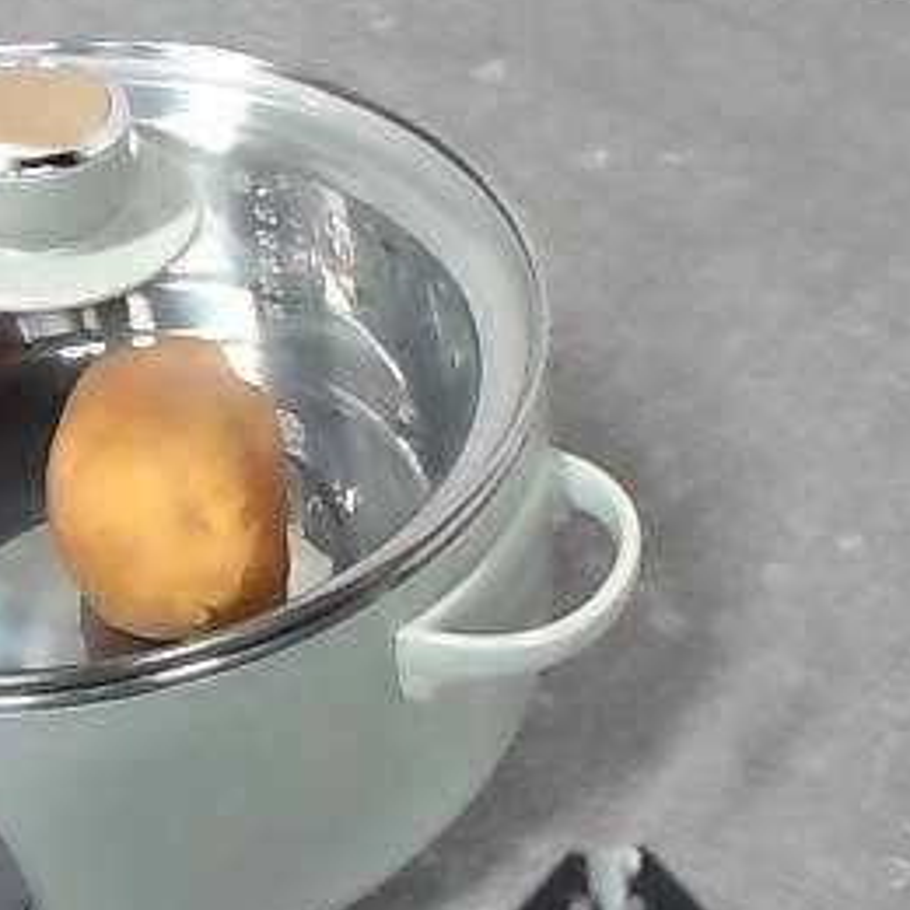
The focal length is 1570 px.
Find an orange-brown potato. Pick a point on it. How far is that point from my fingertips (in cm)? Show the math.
Where the fingertips would meet: pixel (607, 891), depth ≈ 13.4 cm
Orange-brown potato: pixel (166, 484), depth ≈ 39.5 cm
Ahead = object depth - fingertip depth = 39.5 - 13.4 = 26.1 cm
Right of the fingertips ≈ -11.1 cm
Down from the fingertips ≈ -5.1 cm
Distance = √(ahead² + right² + down²) = √(26.1² + (-11.1)² + (-5.1)²) = 28.8 cm
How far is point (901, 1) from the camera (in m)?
0.80
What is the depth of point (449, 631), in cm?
35.4
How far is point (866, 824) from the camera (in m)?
0.47
